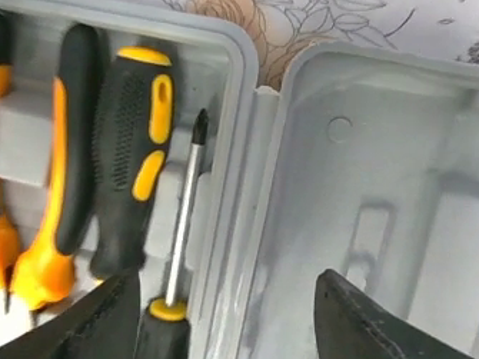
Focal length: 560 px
Q: The pliers left of the gripper?
A: Yes
Q: Tell me whether the screwdriver at 160,356 sits left of the fingers.
A: Yes
Q: Advance the TCP 5.6 centimetres along its approach direction: would it remain short of the pliers?
A: No
Q: fingertips to the screwdriver at 160,356, forward component along the gripper's pointing direction only (cm)?
A: 1.1
